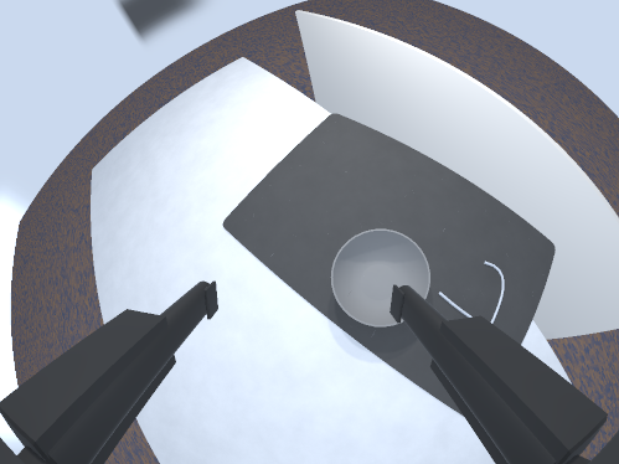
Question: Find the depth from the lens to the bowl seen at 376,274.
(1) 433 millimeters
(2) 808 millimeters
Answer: 1

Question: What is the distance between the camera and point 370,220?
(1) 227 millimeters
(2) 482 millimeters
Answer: 2

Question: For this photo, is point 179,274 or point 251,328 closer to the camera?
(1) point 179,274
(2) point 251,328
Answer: 2

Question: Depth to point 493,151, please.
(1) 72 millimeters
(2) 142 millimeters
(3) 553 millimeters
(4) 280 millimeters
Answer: 3

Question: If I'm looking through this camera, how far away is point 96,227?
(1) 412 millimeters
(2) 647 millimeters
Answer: 2

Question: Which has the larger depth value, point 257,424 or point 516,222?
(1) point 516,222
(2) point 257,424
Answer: 1

